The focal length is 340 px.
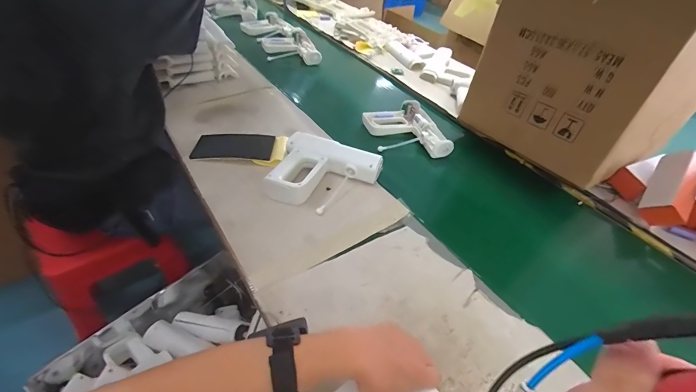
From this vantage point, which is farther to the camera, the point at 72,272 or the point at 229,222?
the point at 72,272

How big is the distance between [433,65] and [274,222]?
924 millimetres

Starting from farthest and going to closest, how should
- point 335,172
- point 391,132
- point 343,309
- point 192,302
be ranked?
1. point 192,302
2. point 391,132
3. point 335,172
4. point 343,309

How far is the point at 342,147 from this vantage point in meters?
0.756

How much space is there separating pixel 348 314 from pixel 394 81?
944mm

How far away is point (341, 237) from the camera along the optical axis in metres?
0.650

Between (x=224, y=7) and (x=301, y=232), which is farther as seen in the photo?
(x=224, y=7)

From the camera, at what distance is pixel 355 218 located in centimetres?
68.4

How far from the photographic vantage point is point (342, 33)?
147.8cm

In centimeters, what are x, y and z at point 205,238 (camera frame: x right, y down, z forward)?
(-45.2, 13.5, 108.8)

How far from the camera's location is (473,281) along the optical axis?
1.910 feet

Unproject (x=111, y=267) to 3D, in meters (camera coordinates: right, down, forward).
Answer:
(-0.628, 0.189, 0.910)

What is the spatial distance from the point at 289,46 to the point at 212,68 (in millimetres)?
394

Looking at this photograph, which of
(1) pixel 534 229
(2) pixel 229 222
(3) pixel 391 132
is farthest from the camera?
(3) pixel 391 132

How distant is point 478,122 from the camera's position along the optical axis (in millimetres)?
898

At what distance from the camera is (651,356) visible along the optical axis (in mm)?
152

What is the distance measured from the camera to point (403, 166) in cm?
88.0

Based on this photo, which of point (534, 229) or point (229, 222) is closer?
point (229, 222)

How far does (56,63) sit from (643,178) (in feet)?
4.427

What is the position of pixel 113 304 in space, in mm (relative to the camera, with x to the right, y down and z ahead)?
(-842, 388, 1228)

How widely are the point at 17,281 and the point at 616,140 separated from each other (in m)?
1.913

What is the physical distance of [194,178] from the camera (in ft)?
2.428

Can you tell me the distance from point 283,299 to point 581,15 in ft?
2.528
